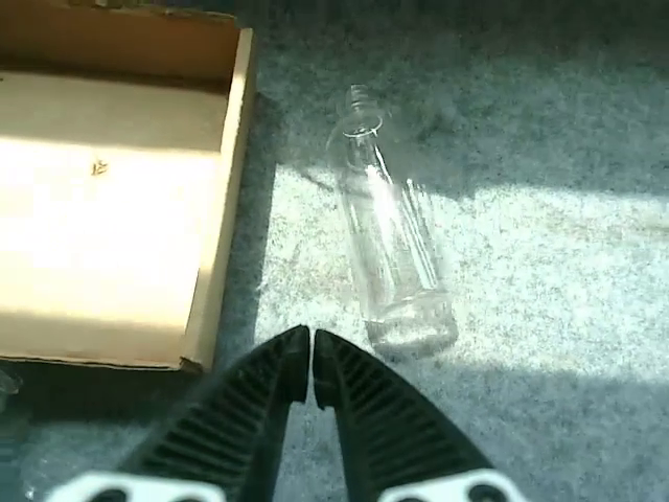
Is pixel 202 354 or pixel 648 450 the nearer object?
pixel 202 354

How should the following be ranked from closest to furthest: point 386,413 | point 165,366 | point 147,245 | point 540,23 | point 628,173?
point 386,413 < point 165,366 < point 147,245 < point 628,173 < point 540,23

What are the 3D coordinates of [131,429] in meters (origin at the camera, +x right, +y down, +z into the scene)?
(-0.087, 0.072, 0.192)

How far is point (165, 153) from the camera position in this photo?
234 millimetres

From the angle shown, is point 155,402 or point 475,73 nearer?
point 155,402

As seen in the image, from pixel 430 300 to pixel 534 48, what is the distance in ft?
0.569

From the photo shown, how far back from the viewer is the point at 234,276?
218 mm

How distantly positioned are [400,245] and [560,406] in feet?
0.334

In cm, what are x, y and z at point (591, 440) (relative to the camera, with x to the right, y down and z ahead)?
(10.8, 8.3, 20.8)

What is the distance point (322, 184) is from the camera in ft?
0.781

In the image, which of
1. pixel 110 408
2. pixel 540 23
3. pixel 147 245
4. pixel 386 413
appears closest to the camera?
pixel 386 413

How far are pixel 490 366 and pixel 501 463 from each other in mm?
40

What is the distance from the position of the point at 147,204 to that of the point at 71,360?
8.6cm

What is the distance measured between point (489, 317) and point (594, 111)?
0.143 m

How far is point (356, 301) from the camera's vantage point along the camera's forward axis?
0.219m

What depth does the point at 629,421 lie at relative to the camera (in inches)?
8.35

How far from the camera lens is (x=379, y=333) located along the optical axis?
21.5 centimetres

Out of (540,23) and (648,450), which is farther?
(540,23)

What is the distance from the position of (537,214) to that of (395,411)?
0.584 feet

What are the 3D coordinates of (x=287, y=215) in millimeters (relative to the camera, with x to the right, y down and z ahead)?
(-29, -17, 230)

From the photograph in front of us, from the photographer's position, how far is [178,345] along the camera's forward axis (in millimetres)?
203

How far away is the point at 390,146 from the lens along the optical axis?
0.818 ft

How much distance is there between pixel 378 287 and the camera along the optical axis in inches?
8.75
